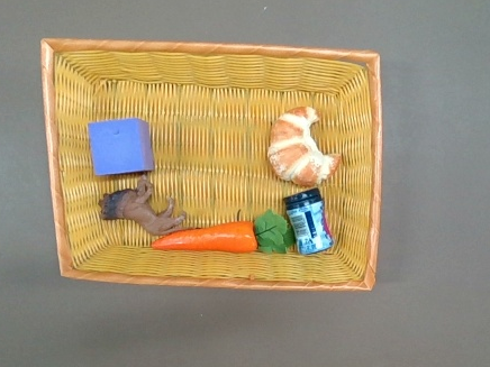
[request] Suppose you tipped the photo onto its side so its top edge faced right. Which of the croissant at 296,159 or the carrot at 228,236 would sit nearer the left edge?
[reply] the carrot
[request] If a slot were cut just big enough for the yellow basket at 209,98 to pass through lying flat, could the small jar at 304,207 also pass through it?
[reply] yes
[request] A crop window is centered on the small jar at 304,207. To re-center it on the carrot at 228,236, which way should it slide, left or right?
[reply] left
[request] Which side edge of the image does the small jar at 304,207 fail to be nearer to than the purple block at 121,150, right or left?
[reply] left
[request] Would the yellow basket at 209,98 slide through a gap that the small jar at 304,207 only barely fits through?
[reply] no
